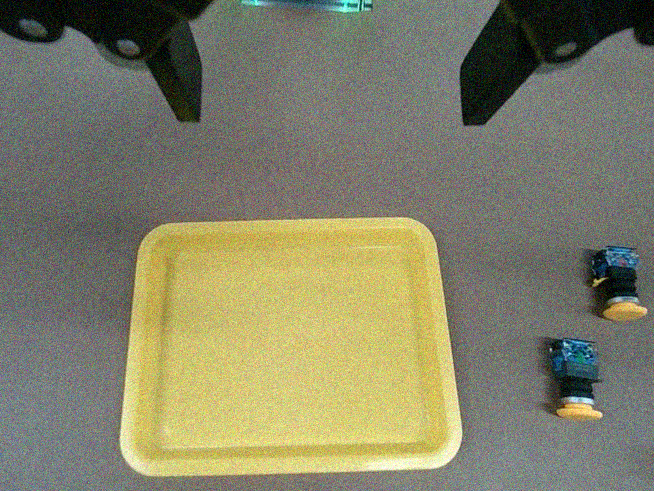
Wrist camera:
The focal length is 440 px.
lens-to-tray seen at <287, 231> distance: 0.506 m.
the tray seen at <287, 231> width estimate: 0.335 m.
